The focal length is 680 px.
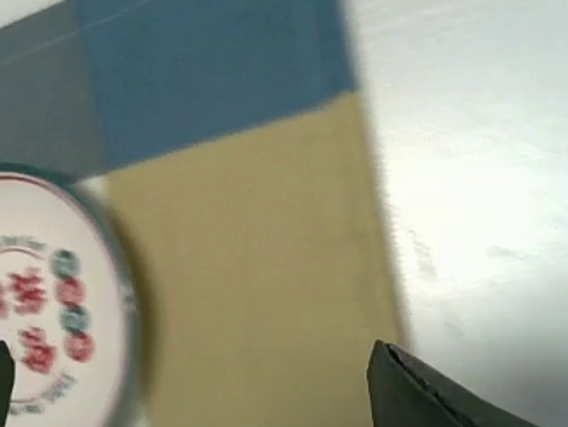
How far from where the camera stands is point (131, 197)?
1.261ft

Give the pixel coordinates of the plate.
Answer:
(12, 327)

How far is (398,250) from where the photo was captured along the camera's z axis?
33.1 cm

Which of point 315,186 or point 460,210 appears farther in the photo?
point 315,186

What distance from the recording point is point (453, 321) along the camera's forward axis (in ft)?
1.046

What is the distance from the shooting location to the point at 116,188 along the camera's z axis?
38.8 cm

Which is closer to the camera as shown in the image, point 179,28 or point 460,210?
point 460,210

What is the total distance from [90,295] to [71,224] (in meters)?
0.044

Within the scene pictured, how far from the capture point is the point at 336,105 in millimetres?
348

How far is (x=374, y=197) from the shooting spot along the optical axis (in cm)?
33.7

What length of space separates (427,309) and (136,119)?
19.3 cm

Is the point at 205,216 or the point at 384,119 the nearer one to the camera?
the point at 384,119

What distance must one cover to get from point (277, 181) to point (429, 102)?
8.3 cm

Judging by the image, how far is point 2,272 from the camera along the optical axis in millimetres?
411

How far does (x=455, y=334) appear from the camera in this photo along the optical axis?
318mm

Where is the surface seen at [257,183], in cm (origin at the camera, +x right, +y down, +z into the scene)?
(-1.5, -1.5, 35.8)

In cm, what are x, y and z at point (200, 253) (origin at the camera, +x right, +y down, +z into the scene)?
(-4.6, 2.2, 36.6)

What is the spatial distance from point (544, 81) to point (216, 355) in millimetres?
206
